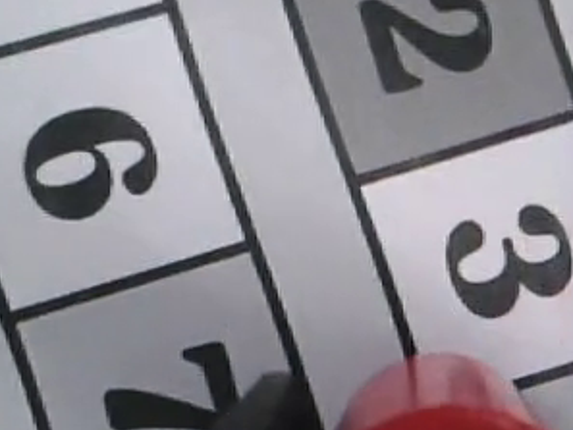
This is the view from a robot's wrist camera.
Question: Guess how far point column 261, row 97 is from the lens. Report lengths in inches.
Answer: approximately 6.7 in

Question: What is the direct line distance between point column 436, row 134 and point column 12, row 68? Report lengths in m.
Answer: approximately 0.075 m

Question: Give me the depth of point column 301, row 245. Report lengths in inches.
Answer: approximately 6.7 in

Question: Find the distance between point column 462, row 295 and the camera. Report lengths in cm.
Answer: approximately 16.7 cm

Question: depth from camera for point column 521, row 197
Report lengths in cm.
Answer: approximately 16.8 cm

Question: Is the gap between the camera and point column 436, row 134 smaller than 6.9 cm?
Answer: no

